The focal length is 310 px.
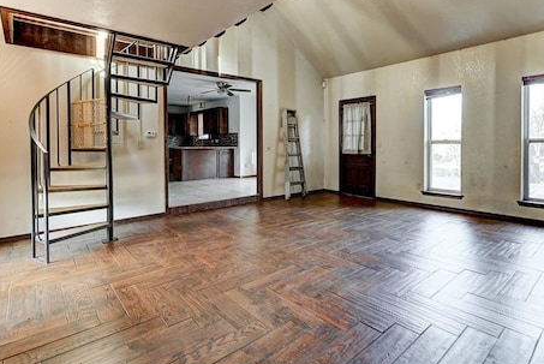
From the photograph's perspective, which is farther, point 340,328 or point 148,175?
point 148,175

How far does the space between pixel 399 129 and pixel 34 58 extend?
17.8 ft

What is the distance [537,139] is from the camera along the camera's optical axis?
4.04 m

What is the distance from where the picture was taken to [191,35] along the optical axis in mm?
3069

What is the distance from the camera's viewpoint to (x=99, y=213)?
430cm

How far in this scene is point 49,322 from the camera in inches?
82.0

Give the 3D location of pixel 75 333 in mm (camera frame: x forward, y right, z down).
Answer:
(1959, -1133, 862)

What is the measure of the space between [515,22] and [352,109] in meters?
2.99

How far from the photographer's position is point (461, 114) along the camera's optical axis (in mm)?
4684

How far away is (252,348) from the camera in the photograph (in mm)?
1760

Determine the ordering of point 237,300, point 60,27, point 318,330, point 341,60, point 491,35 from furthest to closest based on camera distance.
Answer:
point 341,60 > point 491,35 > point 60,27 > point 237,300 > point 318,330

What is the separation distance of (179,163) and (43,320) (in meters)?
6.86

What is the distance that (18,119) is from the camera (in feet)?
12.0

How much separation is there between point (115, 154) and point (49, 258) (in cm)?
165

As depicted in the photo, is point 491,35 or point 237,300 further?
point 491,35

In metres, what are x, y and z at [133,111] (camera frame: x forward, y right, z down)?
(4.54, -1.98, -1.04)

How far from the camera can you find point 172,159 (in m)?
8.79

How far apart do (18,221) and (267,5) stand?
3700 millimetres

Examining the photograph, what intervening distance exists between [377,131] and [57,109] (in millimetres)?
5071

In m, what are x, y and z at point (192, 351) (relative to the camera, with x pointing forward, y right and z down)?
(1.76, -0.41, 0.88)

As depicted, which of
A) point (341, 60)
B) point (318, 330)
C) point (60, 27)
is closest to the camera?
point (318, 330)

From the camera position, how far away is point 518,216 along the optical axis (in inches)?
168

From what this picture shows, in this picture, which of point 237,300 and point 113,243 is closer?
point 237,300
